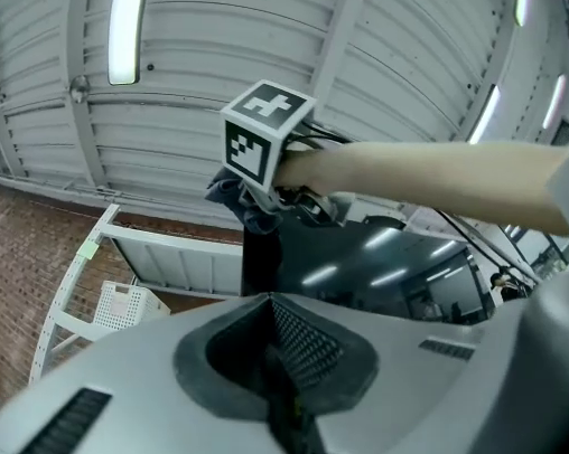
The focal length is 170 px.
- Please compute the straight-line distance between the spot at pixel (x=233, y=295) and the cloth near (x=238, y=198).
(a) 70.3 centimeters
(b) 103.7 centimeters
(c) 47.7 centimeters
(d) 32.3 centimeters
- (b) 103.7 centimeters
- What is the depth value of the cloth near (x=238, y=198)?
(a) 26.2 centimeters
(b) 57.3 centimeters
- (a) 26.2 centimeters
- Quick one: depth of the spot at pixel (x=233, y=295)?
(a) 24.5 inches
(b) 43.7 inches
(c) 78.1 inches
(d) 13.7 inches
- (b) 43.7 inches
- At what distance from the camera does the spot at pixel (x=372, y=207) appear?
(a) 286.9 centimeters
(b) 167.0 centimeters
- (b) 167.0 centimeters
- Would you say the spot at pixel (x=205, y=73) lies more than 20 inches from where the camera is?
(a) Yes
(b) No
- (a) Yes
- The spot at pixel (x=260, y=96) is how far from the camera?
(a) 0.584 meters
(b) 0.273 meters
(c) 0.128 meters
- (c) 0.128 meters
